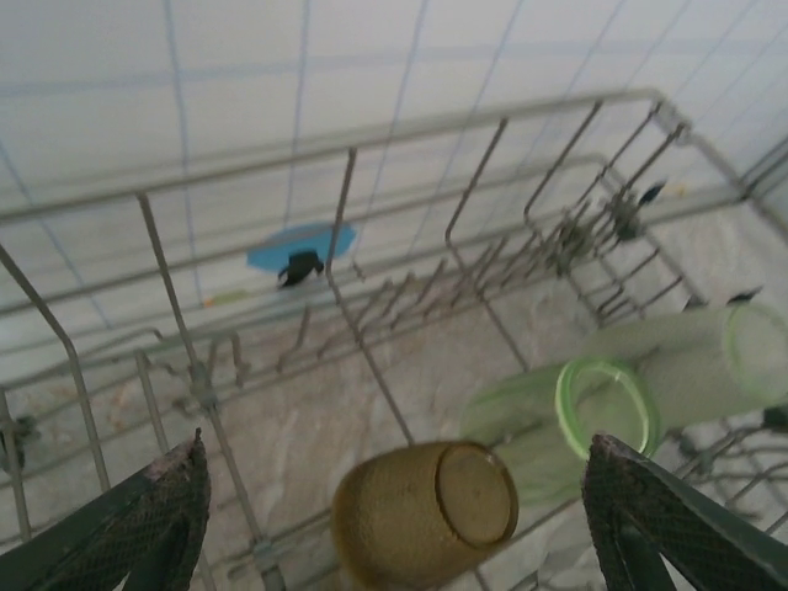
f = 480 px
Q1. Is moving up or moving down in the wrist cam view what aims the gripper at the amber cup seen at 419,516?
A1. Down

Q2. Camera-to-amber cup seen at 419,516 range? (Unit: centimetres)
A2. 20.8 centimeters

Q3. In which direction and by how much should the end effector translate sideways to align with the amber cup seen at 419,516? (Unit: centimetres)
A3. Right by 1.0 centimeters

